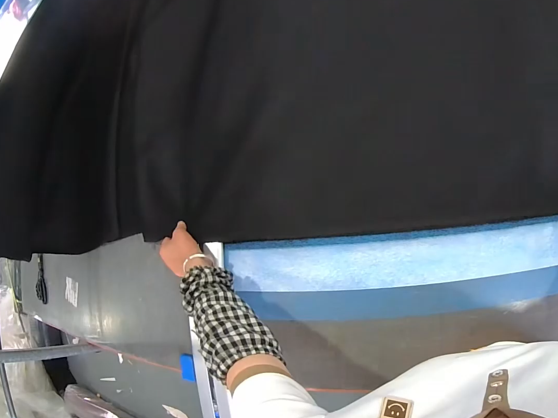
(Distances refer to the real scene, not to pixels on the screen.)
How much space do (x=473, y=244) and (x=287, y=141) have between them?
0.394 m

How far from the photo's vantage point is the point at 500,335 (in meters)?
0.418

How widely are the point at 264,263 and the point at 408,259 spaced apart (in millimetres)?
267

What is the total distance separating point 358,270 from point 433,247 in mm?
137

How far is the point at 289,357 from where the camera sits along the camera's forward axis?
1.831ft

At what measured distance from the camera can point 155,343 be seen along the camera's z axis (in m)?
0.698

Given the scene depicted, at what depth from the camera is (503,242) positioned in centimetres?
44.7

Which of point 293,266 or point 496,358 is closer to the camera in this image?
point 496,358

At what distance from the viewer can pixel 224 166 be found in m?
0.663

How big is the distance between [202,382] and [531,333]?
25.22 inches

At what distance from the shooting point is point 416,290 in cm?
49.8

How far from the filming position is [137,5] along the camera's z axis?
3.121ft

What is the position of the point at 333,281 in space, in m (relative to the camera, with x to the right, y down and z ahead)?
(0.092, 0.129, 0.549)

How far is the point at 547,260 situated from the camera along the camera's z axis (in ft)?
1.349

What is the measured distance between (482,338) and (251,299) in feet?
1.411

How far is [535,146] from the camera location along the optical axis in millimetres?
425

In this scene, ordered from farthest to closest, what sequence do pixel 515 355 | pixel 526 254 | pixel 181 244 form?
pixel 181 244 → pixel 526 254 → pixel 515 355

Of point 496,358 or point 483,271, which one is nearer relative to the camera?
point 496,358

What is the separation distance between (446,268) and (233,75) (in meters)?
0.600

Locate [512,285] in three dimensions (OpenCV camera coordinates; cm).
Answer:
(40.2, 14.5, 43.9)

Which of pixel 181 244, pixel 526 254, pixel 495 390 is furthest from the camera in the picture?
pixel 181 244

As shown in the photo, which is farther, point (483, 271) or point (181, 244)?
point (181, 244)

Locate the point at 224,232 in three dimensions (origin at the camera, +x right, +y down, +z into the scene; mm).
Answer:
(-109, 48, 635)
